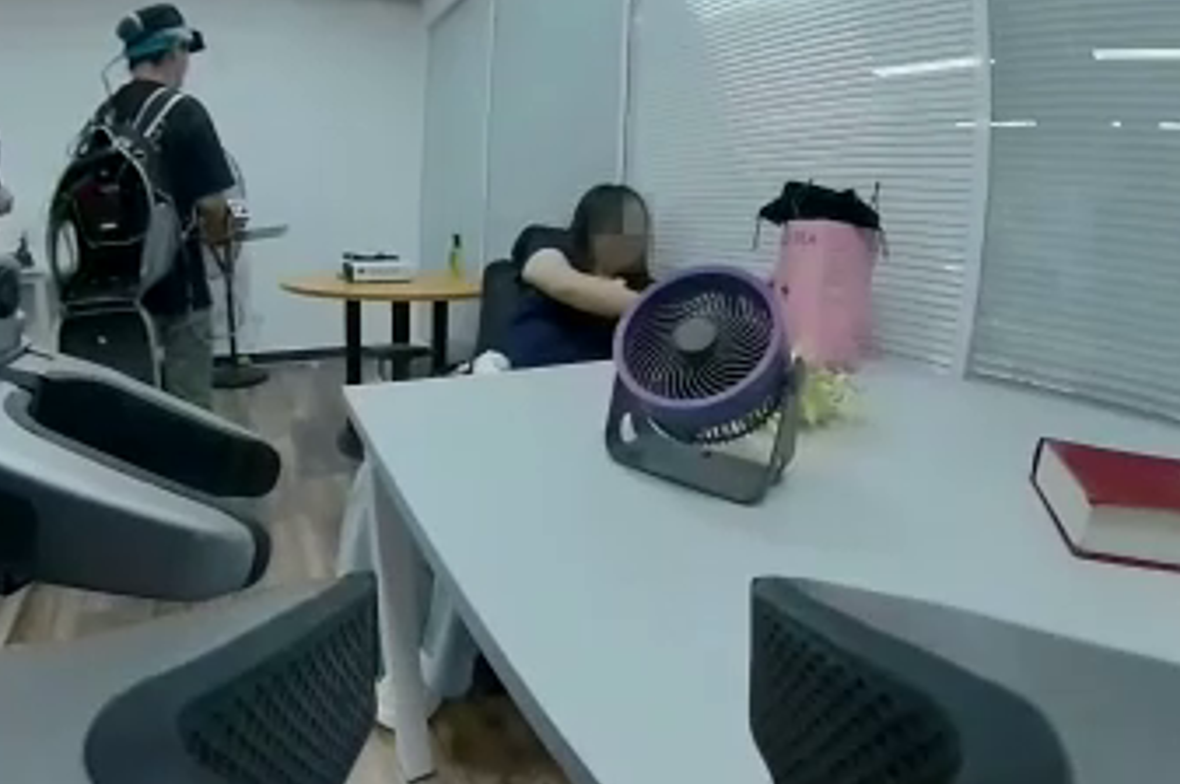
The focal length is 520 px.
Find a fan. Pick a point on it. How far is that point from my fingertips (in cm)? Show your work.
Where the fingertips would meet: pixel (507, 574), depth ≈ 10.7 cm
Fan: pixel (702, 365), depth ≈ 44.6 cm
Ahead = object depth - fingertip depth = 44.6 - 10.7 = 33.9 cm
Right of the fingertips ≈ 14.8 cm
Down from the fingertips ≈ -1.9 cm
Total distance = √(ahead² + right² + down²) = √(33.9² + 14.8² + (-1.9)²) = 37.0 cm
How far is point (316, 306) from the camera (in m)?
3.586
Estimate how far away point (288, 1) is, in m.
3.181
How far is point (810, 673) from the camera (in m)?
0.067
